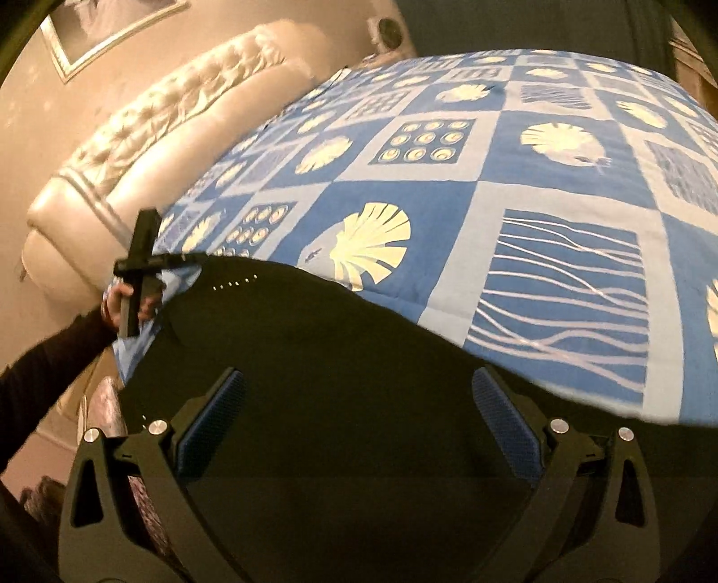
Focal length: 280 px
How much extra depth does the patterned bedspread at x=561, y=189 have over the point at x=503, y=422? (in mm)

Roughly 133 millimeters

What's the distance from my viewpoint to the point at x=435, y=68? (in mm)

Roughly 705 millimeters

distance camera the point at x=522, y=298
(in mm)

Roughly 175 millimeters

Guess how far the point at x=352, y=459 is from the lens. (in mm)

Roughly 146 millimeters

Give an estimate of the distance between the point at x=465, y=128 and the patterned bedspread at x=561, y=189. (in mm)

Roughly 208 millimeters

